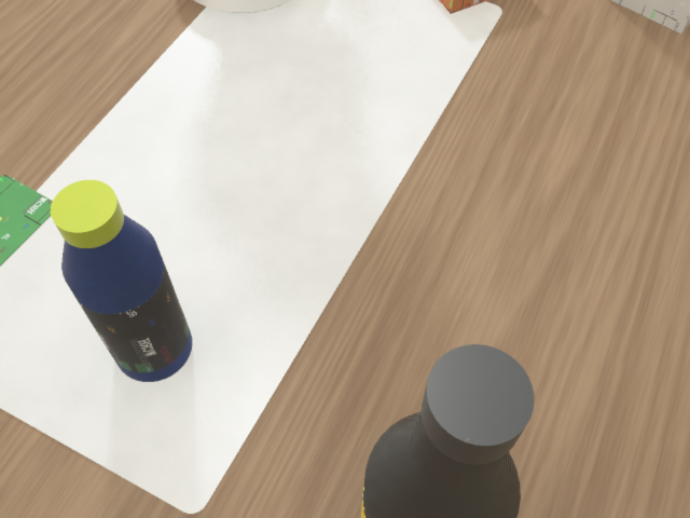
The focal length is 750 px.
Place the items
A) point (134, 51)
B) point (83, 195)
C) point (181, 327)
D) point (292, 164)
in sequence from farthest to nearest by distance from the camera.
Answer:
1. point (134, 51)
2. point (292, 164)
3. point (181, 327)
4. point (83, 195)

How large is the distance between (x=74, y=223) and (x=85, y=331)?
0.16m

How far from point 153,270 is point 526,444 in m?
0.23

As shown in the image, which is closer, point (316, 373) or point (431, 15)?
point (316, 373)

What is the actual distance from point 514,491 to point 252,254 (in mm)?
277

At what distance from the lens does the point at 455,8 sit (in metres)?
0.63

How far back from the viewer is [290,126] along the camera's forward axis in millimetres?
565

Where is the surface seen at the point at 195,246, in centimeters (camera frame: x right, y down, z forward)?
(-10.2, -0.8, 50.7)

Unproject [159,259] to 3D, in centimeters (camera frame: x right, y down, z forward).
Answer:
(-9.5, 0.0, 38.3)

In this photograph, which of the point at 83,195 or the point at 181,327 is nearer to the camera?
the point at 83,195

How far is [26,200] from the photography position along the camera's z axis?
1.727ft

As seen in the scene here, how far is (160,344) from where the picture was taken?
422mm

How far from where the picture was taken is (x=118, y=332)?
0.40 metres

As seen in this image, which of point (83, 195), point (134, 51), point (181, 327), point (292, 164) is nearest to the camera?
point (83, 195)

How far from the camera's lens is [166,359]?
0.44 meters

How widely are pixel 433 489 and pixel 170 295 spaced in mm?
214

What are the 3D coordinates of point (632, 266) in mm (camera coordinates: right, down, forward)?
(193, 5, 502)

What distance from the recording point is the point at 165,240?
510mm

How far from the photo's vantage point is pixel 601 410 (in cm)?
44.8

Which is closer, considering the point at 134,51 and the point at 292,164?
the point at 292,164

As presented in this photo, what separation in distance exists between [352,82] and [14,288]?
0.955 ft

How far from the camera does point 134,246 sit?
1.190 feet

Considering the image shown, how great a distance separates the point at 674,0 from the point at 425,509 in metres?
0.52
